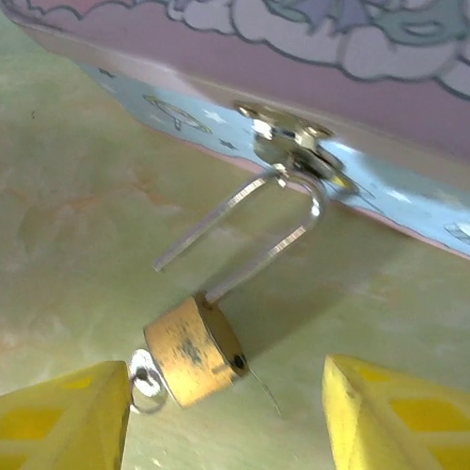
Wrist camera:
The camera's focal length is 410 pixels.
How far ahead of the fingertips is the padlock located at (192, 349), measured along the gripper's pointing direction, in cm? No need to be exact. 3 cm
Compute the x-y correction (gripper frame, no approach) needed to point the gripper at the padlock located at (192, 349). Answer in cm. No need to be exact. 1 cm to the left / 2 cm down
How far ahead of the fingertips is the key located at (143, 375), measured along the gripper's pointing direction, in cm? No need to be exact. 4 cm
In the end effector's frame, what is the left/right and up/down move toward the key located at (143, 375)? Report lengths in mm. 29 mm to the left / 43 mm down
